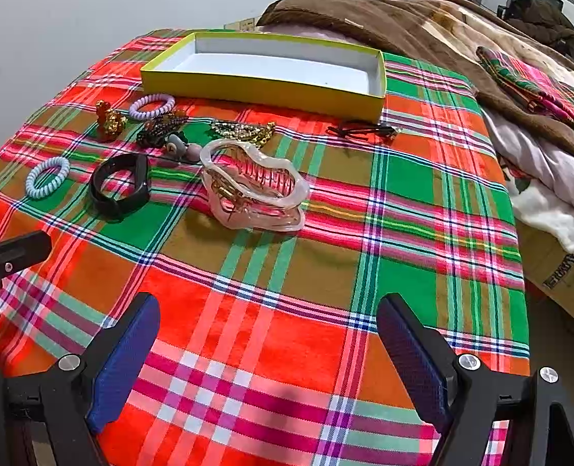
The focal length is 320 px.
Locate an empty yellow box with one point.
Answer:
(262, 88)

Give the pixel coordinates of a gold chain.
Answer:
(243, 132)

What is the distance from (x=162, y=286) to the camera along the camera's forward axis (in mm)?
183

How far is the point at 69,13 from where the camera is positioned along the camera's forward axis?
1.938 feet

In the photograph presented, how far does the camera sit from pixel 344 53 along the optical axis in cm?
37.5

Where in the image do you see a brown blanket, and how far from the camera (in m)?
(446, 24), 0.665 m

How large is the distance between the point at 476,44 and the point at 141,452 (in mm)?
1060

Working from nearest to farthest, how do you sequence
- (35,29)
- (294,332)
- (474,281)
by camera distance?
(294,332) → (474,281) → (35,29)

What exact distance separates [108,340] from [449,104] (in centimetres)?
42.2

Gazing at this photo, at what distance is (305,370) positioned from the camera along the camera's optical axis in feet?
0.522

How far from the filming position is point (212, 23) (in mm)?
1041

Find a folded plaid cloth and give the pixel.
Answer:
[544, 90]

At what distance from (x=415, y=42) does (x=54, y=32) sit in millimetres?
983

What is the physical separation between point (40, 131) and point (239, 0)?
1162 millimetres

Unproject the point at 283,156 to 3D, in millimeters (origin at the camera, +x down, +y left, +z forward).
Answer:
(-65, 2, 263)

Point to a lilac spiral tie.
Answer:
(151,106)

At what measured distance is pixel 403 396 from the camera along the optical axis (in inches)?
5.89

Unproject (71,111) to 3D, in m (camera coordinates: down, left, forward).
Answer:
(-0.151, 0.272, 0.308)

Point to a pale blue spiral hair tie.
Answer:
[47, 177]

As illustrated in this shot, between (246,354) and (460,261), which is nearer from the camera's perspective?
(246,354)

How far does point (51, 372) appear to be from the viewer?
0.061 m

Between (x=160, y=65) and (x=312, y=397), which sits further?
(x=160, y=65)

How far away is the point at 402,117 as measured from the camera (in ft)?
1.029
